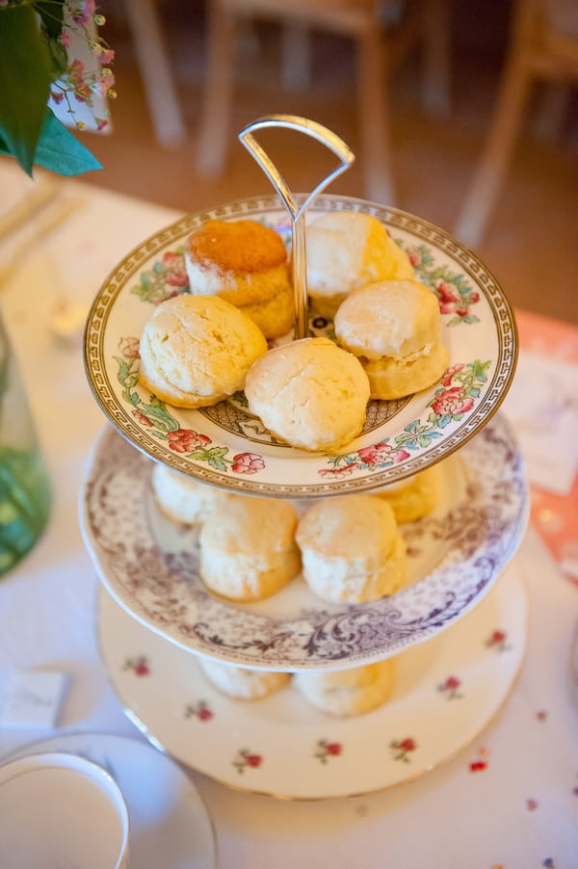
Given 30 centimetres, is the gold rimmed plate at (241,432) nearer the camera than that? No
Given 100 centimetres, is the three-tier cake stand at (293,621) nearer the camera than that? Yes
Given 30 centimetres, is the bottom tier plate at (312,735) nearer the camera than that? No
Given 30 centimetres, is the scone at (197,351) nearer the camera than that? No
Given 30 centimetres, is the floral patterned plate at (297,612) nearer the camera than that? No
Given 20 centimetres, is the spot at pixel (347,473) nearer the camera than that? No
